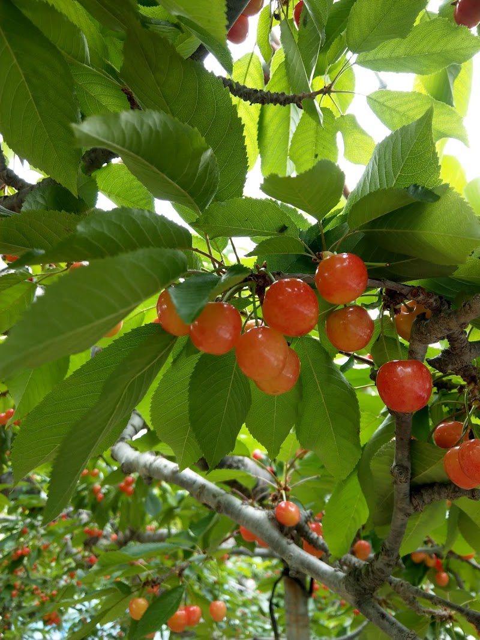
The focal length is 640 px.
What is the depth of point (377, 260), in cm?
30.2
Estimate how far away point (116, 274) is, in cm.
19.8
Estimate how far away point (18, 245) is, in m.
0.29
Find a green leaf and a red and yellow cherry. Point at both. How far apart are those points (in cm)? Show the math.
Green leaf: at (107, 414), depth ≈ 24.9 cm
Red and yellow cherry: at (290, 307), depth ≈ 25.7 cm
Gap in the image plane ≈ 8.3 cm
Depth gap = 25.7 - 24.9 = 0.8 cm
Distance = √(gap in the image plane² + depth gap²) = √(8.3² + 0.8²) = 8.3 cm
